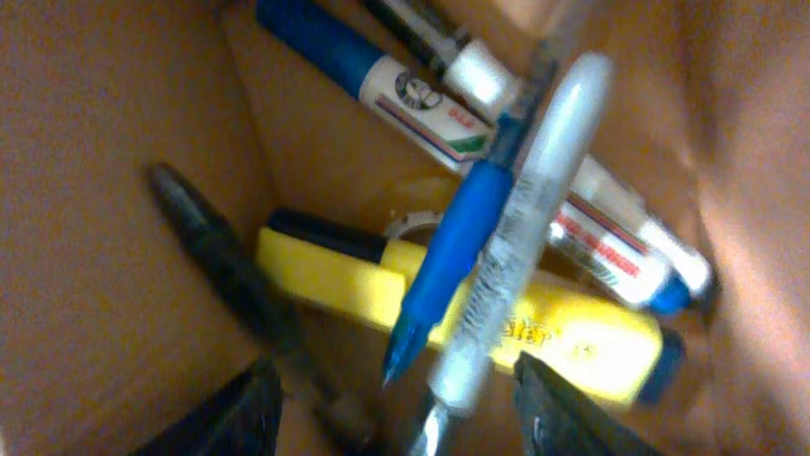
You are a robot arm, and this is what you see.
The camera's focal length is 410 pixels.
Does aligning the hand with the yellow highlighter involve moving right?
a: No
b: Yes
a: No
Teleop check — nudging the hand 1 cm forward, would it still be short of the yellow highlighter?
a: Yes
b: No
a: Yes
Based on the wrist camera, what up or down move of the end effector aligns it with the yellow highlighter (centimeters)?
up: 1.5 cm
